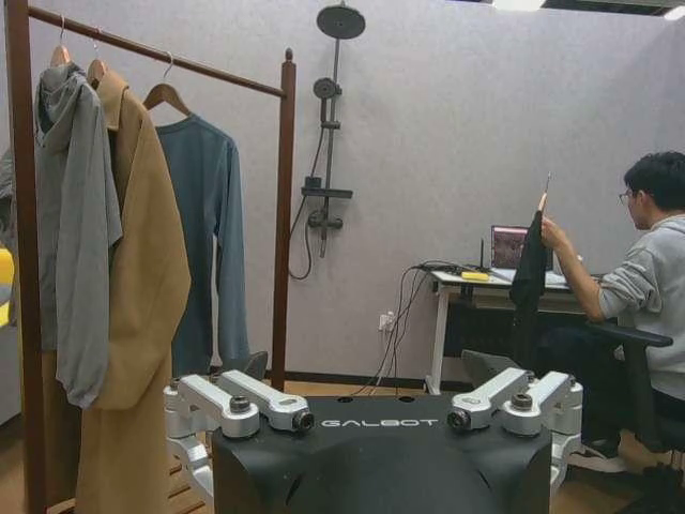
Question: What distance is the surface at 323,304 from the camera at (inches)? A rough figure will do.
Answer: 95 in, roughly.

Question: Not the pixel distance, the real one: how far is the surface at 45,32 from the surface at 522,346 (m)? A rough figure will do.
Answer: It comes to 2.83 m.

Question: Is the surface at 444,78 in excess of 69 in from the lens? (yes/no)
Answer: yes

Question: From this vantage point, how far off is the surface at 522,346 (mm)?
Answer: 1334 mm or so.

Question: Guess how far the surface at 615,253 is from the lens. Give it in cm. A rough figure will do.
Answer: It's 238 cm away.

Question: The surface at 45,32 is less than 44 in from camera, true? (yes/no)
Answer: no

